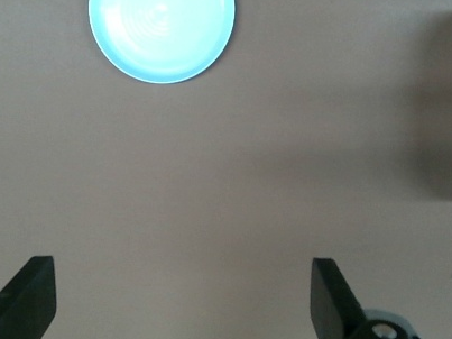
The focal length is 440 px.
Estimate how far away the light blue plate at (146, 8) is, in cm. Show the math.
Real span ~ 18.6 cm
Opposite edges: (89, 8), (234, 8)
Span in pixels = 234 - 89 = 145 px
Distance from the camera = focal length * real span / span in pixels = 440 * 18.6 / 145 = 56.4 cm
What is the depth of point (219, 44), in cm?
56.0
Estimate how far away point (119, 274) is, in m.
0.625
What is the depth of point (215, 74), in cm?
57.9
